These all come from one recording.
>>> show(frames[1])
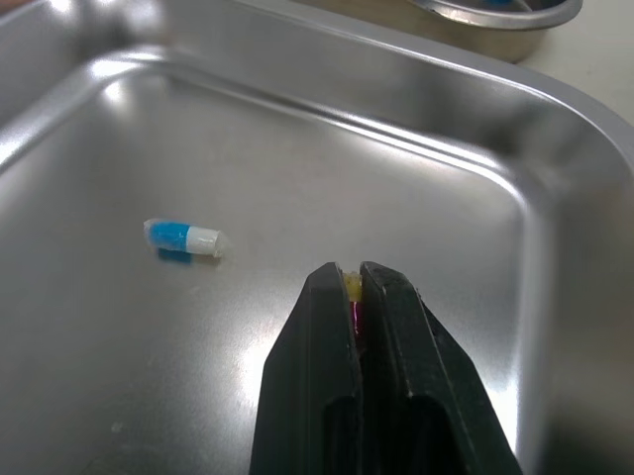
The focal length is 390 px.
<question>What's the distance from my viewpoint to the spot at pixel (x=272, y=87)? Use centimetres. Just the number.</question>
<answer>14.5</answer>
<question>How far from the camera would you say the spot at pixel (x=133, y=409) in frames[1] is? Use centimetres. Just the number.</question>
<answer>8.5</answer>
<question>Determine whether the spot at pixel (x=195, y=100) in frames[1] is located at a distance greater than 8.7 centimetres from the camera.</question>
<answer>Yes.</answer>
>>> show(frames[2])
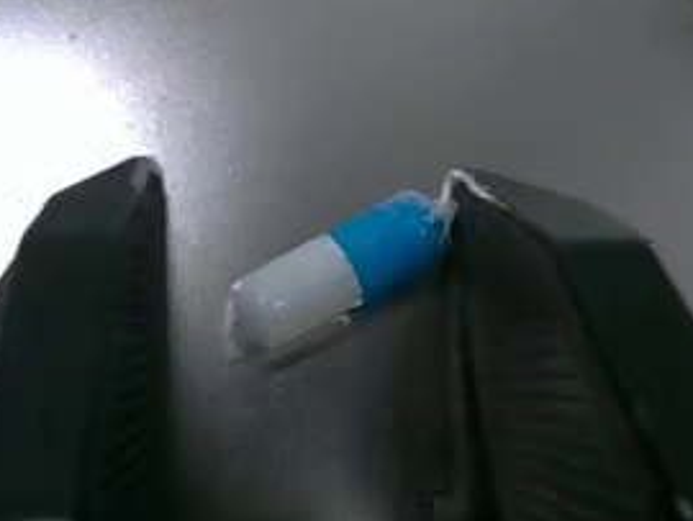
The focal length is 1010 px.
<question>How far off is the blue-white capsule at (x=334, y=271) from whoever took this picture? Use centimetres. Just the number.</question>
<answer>10.1</answer>
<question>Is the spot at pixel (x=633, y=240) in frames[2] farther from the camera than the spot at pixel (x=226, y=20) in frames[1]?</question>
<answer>No.</answer>
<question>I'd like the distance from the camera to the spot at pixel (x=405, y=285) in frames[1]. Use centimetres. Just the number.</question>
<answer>8.4</answer>
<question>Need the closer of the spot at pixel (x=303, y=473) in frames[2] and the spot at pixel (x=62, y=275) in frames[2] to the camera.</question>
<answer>spot at pixel (x=62, y=275) in frames[2]</answer>
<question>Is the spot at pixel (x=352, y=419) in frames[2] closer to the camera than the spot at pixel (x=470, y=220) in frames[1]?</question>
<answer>Yes.</answer>
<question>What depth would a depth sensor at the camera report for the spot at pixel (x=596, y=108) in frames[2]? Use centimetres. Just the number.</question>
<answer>11.7</answer>
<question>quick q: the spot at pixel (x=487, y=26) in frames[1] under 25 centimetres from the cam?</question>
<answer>Yes.</answer>
